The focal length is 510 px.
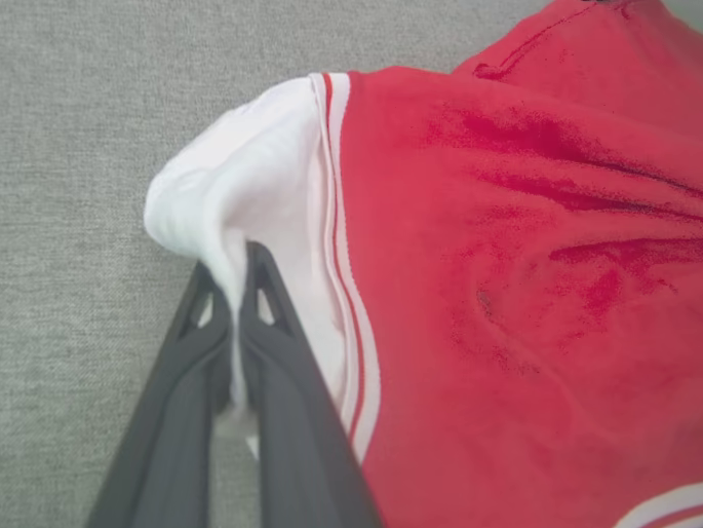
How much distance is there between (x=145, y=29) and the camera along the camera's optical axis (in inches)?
7.87

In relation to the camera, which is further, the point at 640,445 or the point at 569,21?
the point at 569,21

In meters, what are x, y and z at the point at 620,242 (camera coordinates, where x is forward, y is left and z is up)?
(0.238, -0.115, 0.010)

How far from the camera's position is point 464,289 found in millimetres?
198

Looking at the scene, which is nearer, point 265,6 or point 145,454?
point 145,454

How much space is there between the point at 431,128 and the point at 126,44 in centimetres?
13.4

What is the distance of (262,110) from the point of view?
7.12 inches

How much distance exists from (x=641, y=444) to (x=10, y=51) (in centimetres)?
28.2

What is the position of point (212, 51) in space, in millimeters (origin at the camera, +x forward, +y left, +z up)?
(207, 60, 93)

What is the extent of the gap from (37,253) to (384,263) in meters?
0.120

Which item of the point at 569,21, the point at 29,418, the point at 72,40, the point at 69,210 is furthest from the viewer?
the point at 569,21

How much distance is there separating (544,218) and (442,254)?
0.051 m

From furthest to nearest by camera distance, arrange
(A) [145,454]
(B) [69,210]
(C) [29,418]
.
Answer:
(B) [69,210] → (C) [29,418] → (A) [145,454]

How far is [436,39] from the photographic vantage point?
25.8cm

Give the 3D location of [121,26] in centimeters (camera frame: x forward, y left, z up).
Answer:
(19.6, 9.8, 10.3)

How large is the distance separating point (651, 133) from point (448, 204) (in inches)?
4.31

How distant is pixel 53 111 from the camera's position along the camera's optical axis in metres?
0.170

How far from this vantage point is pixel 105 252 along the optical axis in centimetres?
16.0

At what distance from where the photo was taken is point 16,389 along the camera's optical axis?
0.449 feet

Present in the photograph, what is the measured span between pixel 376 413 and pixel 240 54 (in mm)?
157

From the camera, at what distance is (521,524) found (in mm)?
178

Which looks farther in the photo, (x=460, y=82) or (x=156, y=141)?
(x=460, y=82)

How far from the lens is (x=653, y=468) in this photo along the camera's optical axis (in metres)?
0.205
